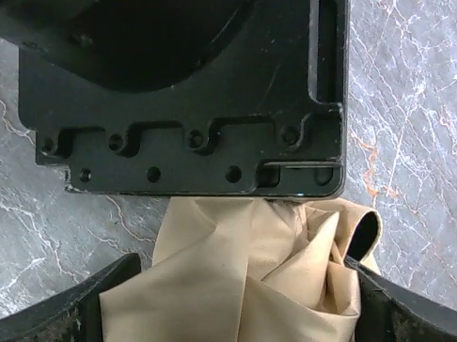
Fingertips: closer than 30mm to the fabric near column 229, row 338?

Nope.

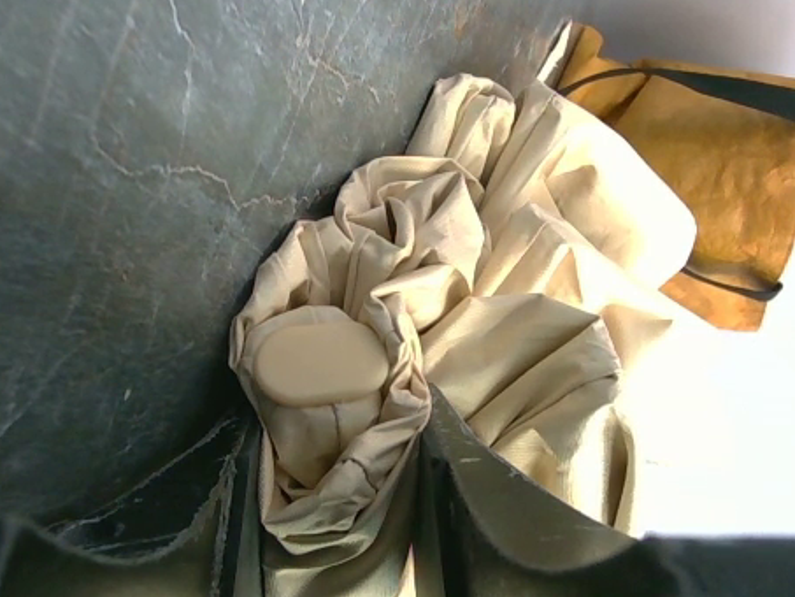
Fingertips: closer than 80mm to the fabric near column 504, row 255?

Yep.

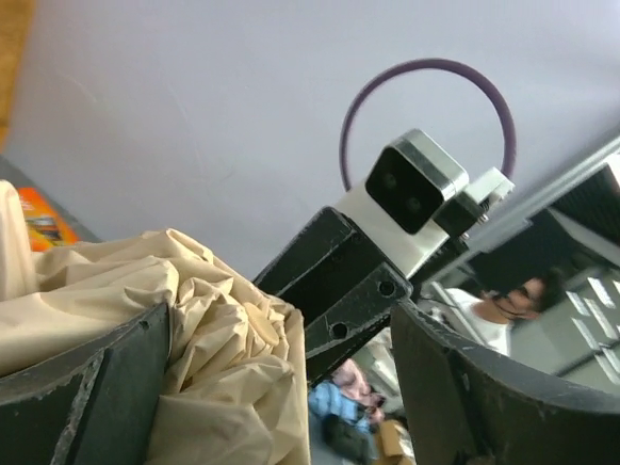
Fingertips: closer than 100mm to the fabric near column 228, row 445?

Yep.

